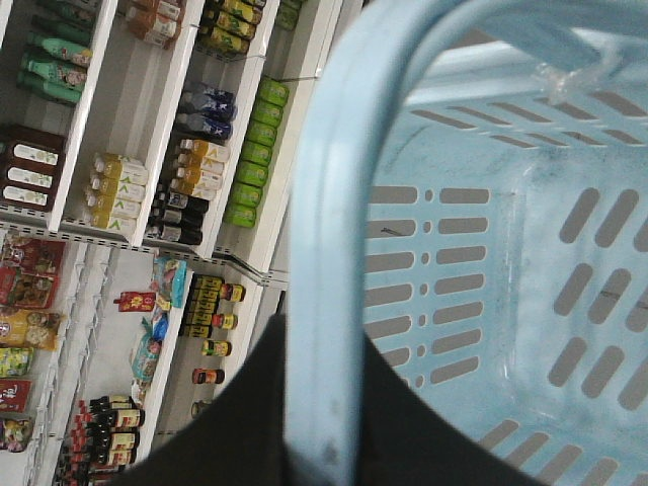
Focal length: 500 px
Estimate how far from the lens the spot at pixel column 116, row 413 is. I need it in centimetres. Maybe 205.7 cm.
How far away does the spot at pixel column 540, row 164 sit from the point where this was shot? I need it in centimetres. The camera is 29.7 cm from the spot at pixel column 540, row 164.
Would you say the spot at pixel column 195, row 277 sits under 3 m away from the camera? Yes
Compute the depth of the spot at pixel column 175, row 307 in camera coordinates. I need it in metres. That's 2.026 m.
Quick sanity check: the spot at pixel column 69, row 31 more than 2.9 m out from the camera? No
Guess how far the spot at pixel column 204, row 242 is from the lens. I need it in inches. Maybe 83.0 in.
